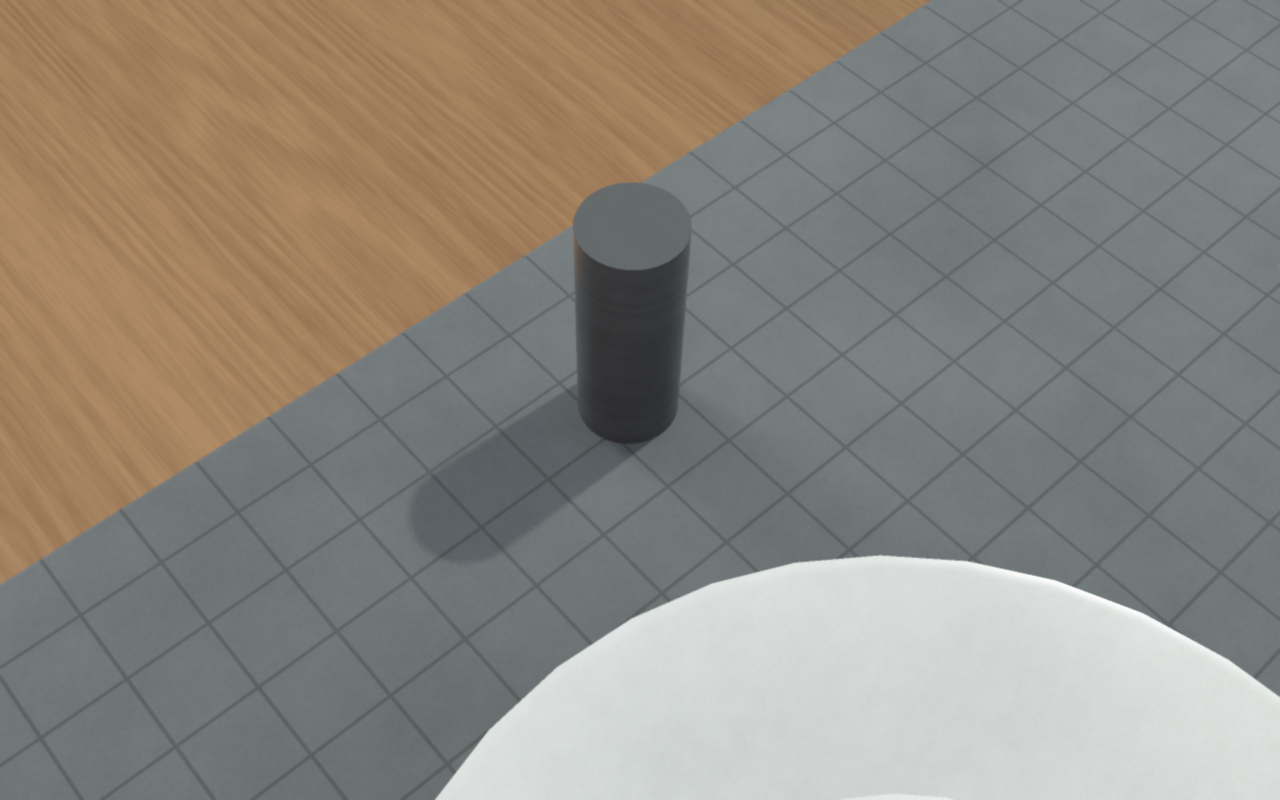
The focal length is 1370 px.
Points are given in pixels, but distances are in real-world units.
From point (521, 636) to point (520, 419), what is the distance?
0.057m

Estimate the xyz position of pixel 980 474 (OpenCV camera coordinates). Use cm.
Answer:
(8.0, 1.7, 32.2)

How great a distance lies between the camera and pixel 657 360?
30.1cm

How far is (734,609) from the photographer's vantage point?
0.914ft

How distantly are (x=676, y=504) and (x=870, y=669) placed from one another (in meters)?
0.062

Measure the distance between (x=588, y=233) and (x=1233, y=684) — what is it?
15.6 cm

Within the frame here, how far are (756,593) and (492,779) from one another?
6.5 centimetres

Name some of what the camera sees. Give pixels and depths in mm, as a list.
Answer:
- cylinder (630, 309): 284 mm

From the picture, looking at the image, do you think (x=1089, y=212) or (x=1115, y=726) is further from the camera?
(x=1089, y=212)

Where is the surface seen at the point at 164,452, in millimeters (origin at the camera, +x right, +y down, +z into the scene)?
(-364, 40, 1050)

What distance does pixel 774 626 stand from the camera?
0.914 feet

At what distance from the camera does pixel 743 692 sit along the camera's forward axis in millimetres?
275

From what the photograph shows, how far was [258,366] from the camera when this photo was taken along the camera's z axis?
1.100 meters

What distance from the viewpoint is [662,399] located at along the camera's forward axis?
1.033ft

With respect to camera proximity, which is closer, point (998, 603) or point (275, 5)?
point (998, 603)

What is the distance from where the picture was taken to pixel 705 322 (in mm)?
347

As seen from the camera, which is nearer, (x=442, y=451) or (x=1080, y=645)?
(x=1080, y=645)

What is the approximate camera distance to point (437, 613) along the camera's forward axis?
0.978ft
